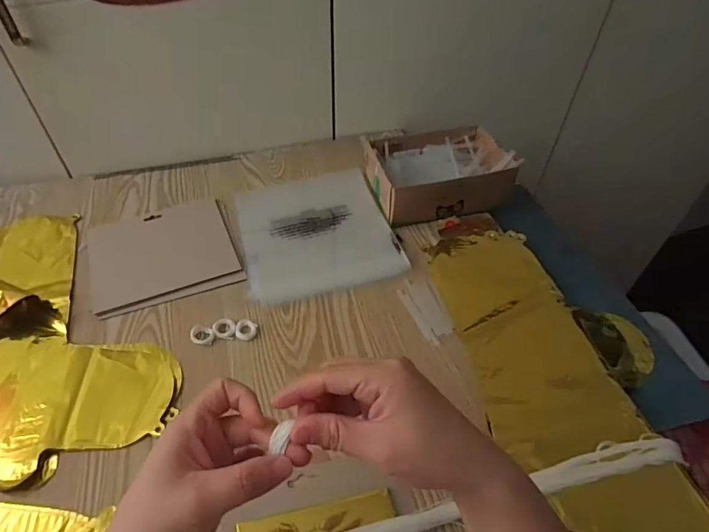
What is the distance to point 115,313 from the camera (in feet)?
1.797

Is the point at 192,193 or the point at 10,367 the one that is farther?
the point at 192,193

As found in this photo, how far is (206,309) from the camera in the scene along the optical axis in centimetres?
55.7

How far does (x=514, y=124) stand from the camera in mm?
975

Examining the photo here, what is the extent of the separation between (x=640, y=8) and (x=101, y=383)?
39.30 inches

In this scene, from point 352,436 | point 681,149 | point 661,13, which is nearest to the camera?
point 352,436

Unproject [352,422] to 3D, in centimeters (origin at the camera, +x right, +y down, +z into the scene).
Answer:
(-0.2, 8.6, 25.0)

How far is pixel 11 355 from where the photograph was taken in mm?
499

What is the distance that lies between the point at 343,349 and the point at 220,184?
371 mm

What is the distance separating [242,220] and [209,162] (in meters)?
0.178

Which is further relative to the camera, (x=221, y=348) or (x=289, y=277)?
(x=289, y=277)

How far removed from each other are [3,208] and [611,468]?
0.867 meters

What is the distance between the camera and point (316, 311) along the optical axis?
56.2cm

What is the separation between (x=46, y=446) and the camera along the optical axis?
429 mm

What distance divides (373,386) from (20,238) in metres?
0.629

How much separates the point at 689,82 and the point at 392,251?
65.6cm

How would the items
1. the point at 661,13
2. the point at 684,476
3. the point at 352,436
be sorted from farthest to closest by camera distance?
the point at 661,13 → the point at 684,476 → the point at 352,436

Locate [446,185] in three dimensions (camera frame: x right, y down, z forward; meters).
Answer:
(0.125, -0.112, 0.651)

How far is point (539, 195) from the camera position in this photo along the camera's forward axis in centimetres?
109.9

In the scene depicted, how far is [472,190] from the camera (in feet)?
2.180

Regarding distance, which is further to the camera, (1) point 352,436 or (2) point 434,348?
(2) point 434,348

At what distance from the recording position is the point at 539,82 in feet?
3.028

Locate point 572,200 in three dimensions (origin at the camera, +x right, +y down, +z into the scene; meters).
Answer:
(0.491, -0.150, 1.097)
